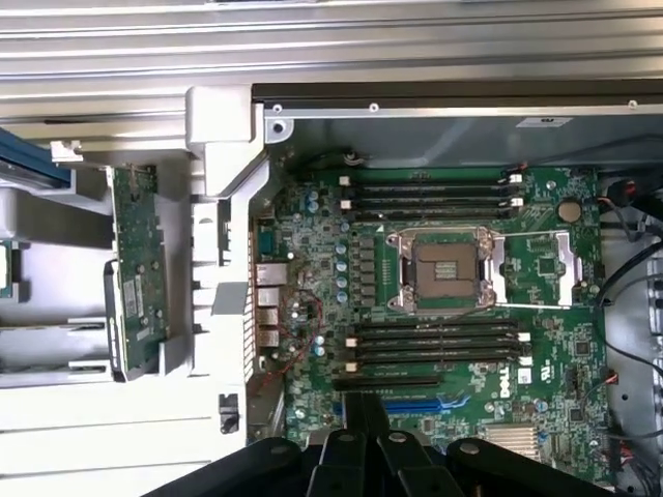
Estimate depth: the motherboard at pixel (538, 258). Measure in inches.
14.3 inches.
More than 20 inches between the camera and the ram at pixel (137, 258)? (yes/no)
No.
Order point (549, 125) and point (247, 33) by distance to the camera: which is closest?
Point (549, 125).
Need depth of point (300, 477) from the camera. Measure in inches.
3.9 inches.
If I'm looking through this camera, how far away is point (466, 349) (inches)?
14.0 inches.
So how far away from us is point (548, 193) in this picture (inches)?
14.3 inches.
